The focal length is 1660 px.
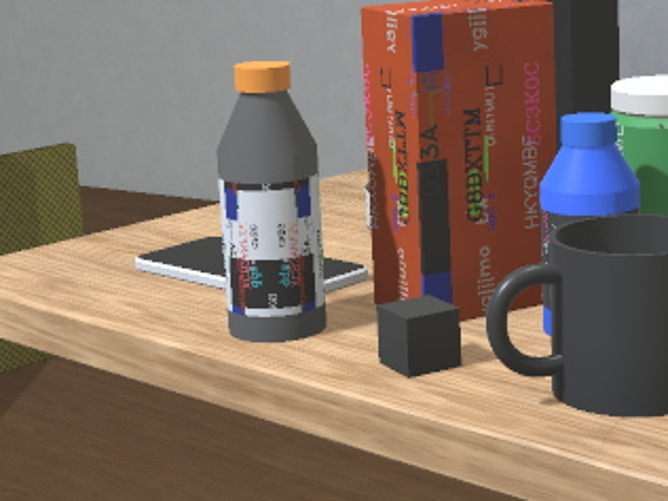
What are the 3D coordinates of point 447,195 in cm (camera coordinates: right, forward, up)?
(6.2, 91.4, 3.0)

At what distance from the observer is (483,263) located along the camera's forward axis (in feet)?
3.061

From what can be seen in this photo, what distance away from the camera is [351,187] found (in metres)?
1.302

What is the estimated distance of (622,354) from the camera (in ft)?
2.505

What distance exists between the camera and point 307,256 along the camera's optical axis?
2.998 feet

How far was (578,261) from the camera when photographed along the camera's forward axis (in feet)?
2.511

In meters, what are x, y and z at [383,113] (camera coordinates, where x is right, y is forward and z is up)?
(0.028, 0.931, 0.077)

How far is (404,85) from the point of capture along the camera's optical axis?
0.903 meters

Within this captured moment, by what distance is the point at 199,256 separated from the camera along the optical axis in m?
1.079

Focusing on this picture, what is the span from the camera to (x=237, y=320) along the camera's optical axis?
3.033ft

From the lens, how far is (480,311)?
93.9cm

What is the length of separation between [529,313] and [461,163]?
98mm

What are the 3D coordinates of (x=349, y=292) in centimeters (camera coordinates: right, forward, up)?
(1.0, 100.7, -2.5)
